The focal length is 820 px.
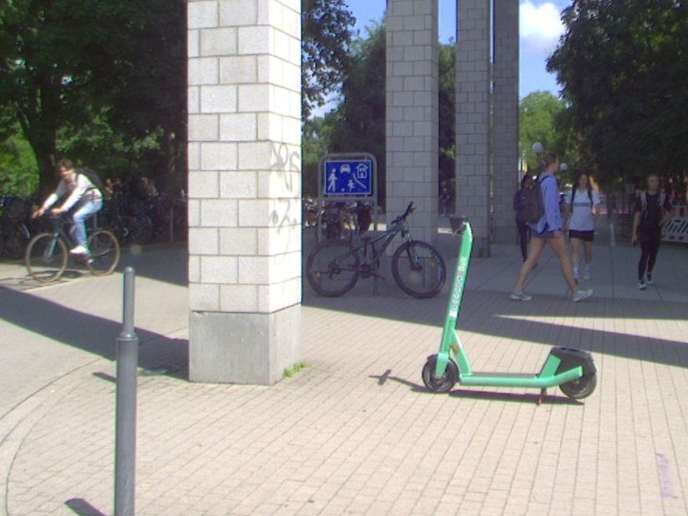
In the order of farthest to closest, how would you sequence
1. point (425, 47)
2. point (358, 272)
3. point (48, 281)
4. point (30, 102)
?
point (30, 102) → point (358, 272) → point (48, 281) → point (425, 47)

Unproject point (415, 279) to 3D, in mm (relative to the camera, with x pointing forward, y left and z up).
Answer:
(11295, -985, -273)

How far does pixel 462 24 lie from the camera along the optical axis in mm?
16207

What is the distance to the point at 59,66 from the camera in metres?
16.9

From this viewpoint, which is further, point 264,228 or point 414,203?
point 414,203

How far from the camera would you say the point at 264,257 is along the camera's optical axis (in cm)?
594

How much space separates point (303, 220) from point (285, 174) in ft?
1.57

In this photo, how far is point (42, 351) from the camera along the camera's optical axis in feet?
24.9

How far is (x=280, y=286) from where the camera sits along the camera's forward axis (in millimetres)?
6071

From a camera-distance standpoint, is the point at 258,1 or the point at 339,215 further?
the point at 339,215

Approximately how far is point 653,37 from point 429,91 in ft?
56.1

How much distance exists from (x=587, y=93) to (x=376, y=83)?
31.1 metres

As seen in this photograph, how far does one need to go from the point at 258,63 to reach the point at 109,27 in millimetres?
12119

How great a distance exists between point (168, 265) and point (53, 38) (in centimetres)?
572

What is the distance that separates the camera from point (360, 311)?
9266mm

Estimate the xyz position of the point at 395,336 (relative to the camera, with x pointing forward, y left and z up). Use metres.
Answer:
(7.77, -0.49, -0.70)

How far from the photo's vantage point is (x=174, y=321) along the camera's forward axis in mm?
8955

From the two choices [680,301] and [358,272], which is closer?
[680,301]

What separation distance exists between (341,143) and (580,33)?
33.4m

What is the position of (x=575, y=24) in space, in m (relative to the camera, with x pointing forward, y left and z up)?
(22.72, -6.63, 6.41)

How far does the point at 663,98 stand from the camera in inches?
838

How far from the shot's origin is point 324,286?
11.2 meters

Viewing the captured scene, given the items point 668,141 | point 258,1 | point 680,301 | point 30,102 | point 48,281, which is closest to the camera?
point 258,1
